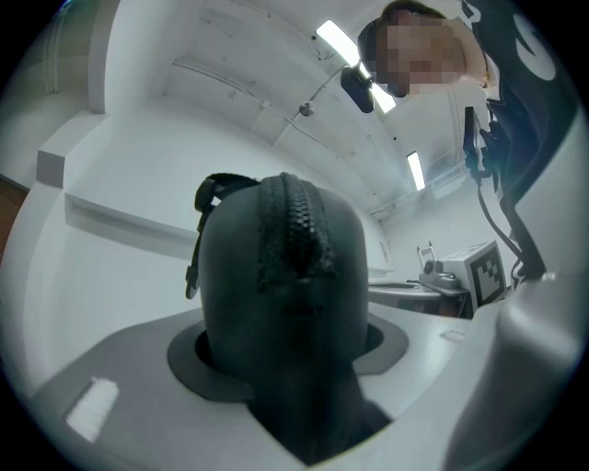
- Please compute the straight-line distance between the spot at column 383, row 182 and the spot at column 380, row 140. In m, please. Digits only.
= 0.99
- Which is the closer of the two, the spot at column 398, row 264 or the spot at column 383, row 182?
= spot at column 383, row 182
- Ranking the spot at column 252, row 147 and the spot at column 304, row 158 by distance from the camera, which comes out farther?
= spot at column 304, row 158
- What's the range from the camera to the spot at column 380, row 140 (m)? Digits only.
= 1.79
